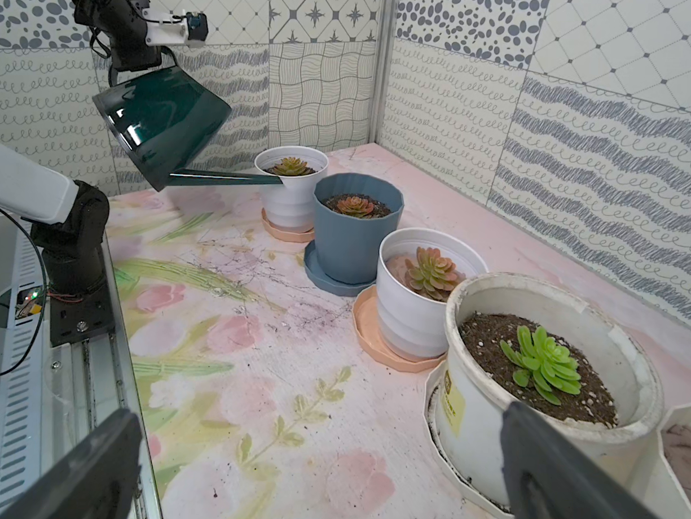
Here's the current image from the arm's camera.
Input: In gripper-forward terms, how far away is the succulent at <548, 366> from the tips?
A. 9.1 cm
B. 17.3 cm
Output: B
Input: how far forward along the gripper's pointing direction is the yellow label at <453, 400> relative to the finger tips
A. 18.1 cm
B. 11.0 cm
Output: A
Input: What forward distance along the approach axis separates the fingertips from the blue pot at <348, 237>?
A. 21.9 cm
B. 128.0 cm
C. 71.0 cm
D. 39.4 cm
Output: D
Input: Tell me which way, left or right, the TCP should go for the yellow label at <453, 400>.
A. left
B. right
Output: B
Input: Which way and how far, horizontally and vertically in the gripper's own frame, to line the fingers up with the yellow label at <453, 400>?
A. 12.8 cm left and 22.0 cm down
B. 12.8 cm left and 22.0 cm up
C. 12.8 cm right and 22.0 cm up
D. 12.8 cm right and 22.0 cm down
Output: D
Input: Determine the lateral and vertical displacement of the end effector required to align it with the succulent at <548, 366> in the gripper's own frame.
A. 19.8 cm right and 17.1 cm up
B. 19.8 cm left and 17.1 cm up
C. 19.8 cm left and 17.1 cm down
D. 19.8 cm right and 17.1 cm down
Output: D
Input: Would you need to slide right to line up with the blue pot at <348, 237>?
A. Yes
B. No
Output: A
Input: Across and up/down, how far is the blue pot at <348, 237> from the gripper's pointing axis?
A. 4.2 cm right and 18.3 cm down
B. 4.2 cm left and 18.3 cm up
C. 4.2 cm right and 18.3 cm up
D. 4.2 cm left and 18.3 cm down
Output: A
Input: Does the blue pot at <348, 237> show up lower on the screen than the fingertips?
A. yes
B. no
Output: B
